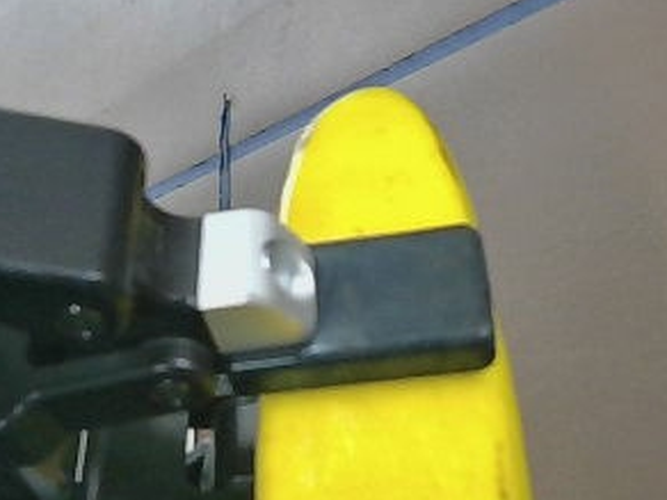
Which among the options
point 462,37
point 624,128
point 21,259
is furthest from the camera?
point 462,37

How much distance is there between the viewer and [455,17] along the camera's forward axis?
502mm

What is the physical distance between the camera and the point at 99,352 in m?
0.166

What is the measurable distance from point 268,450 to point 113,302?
3.9 cm

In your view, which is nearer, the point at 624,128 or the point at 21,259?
the point at 21,259

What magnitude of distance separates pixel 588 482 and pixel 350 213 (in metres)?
0.251

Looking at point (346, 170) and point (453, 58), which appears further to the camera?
point (453, 58)

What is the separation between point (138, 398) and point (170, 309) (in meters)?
0.018

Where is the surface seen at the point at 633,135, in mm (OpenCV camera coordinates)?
(117, -44, 415)

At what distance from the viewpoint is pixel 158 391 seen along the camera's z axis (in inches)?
6.59

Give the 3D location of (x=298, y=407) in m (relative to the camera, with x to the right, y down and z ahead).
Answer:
(-0.006, 0.026, 0.174)

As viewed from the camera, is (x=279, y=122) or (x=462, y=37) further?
(x=279, y=122)

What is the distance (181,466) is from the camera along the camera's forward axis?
0.206 m

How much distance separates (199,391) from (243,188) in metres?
0.446

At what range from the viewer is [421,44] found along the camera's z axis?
0.516 m

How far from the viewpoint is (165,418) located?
208 mm

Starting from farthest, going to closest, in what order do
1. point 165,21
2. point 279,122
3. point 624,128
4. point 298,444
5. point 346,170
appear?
point 165,21
point 279,122
point 624,128
point 346,170
point 298,444

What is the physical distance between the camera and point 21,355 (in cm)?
17.1

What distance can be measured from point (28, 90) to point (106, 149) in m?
0.742

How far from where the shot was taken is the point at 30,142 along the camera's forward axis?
0.521 ft

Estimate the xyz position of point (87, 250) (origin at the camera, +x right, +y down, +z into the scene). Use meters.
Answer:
(-0.035, 0.000, 0.151)

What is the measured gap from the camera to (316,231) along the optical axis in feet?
0.619

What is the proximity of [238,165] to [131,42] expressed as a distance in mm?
181
